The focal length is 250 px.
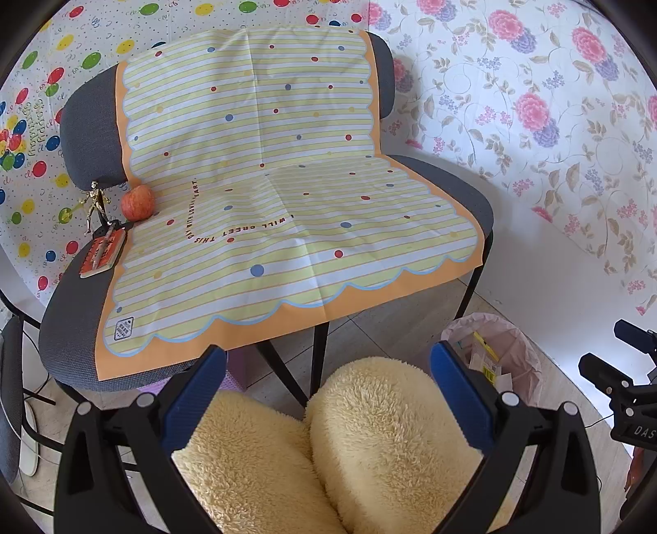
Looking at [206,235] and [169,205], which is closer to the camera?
[206,235]

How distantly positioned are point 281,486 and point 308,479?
0.033m

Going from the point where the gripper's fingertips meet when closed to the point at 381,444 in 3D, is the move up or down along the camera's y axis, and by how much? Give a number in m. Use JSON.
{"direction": "down", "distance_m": 0.100}

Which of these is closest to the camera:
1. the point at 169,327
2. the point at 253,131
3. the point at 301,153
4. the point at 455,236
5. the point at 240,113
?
the point at 169,327

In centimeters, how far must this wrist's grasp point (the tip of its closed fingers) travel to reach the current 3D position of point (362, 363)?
12.4

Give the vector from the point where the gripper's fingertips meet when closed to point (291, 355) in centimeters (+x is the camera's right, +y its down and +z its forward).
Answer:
(-10.5, 19.2, 57.5)

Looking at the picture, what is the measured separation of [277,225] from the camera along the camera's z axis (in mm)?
332

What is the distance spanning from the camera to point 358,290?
29.6 cm

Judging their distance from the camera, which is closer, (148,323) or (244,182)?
(148,323)

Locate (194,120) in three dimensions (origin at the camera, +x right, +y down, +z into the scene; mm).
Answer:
(-251, -295, 361)

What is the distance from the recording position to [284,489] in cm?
15.6

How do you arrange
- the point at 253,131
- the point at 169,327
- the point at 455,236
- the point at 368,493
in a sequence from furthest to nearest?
the point at 253,131 > the point at 455,236 > the point at 169,327 > the point at 368,493

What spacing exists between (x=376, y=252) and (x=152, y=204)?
425mm

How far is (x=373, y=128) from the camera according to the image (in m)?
0.541

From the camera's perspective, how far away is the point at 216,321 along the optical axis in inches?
9.35

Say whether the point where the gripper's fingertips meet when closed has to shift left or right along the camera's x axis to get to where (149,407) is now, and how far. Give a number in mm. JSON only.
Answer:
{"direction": "left", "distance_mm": 57}

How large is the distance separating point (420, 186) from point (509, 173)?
394 millimetres

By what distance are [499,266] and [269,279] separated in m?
0.796

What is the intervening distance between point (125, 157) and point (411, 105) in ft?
2.784

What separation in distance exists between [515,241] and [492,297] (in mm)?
250

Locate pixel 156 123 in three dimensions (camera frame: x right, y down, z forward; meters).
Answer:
(-0.327, -0.292, 0.332)

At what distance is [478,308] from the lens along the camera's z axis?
2.663ft

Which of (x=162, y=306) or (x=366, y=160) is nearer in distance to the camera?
(x=162, y=306)

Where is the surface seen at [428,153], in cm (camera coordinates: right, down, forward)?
(34.6, -42.5, 75.1)

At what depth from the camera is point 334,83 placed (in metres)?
0.444

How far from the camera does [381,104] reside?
0.511m

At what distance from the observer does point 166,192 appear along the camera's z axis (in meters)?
0.430
